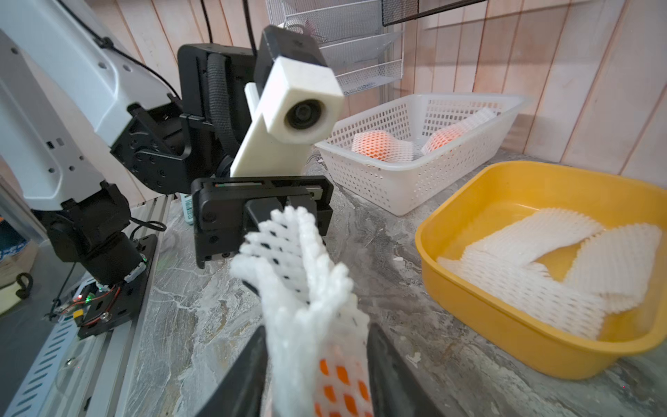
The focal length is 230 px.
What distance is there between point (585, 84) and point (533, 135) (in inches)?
4.07

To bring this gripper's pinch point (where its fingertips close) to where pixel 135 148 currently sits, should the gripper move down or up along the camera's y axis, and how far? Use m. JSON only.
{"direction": "up", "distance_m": 0.098}

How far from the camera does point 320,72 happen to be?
113mm

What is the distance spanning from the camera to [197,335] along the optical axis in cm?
27.7

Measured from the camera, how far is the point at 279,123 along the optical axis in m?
0.111

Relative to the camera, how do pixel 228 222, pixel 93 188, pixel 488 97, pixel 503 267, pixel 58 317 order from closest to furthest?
1. pixel 228 222
2. pixel 503 267
3. pixel 93 188
4. pixel 58 317
5. pixel 488 97

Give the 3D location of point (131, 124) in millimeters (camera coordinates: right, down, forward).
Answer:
(-159, -64, 197)

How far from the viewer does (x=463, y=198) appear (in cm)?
29.8

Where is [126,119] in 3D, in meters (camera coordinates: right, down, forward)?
(-0.162, -0.068, 0.195)

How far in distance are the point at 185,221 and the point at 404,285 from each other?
0.439 meters

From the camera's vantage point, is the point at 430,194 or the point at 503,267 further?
the point at 430,194

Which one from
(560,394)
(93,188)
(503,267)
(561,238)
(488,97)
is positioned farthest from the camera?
(488,97)

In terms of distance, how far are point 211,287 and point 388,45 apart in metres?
0.728

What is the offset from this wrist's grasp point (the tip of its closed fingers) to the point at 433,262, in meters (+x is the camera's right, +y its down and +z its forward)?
(0.105, -0.001, 0.121)

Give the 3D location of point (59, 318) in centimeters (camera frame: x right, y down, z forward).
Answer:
(-38.4, 15.6, 34.3)

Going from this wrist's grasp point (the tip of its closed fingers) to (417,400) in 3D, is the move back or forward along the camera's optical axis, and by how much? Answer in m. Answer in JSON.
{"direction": "back", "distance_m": 0.036}

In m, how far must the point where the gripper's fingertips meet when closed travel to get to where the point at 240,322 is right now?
0.224

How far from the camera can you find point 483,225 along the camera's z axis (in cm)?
32.5

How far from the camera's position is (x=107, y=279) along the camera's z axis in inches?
13.73

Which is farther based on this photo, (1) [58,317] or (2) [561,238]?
(1) [58,317]

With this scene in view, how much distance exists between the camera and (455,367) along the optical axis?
204mm

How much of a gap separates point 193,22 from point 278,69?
637mm

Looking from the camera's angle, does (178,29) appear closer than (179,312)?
No

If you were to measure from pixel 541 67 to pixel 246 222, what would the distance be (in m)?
0.610

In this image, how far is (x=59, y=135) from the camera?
262 mm

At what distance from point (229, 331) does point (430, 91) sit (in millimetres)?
735

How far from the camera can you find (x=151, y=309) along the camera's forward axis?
32.3 cm
